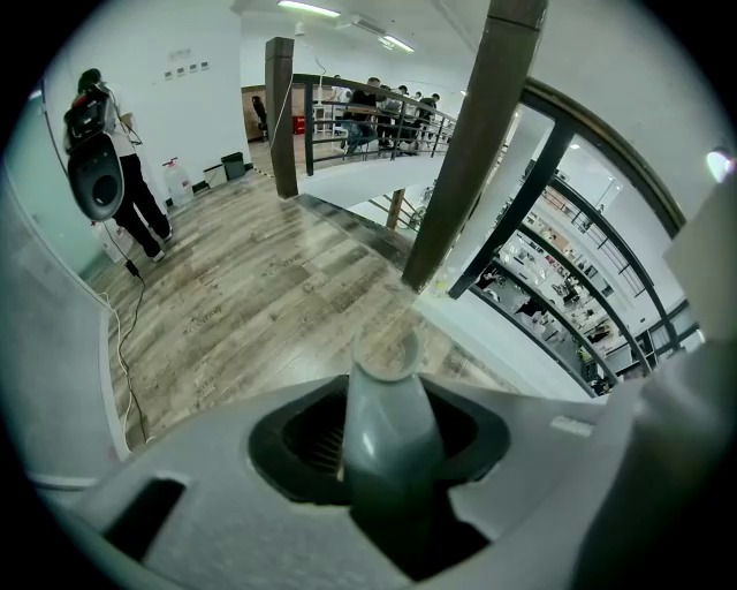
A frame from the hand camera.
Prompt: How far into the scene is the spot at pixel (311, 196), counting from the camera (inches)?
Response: 59.7 inches from the camera.

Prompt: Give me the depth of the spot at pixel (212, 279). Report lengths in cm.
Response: 85.2 centimetres from the camera.

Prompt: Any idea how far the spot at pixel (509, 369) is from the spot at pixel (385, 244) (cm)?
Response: Around 107.9 centimetres, point to point.

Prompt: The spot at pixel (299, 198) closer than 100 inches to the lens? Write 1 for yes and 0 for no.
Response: 1

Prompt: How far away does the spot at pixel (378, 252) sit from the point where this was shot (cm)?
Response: Depth: 115.9 centimetres.

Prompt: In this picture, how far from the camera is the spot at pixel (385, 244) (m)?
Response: The depth is 1.216 metres.

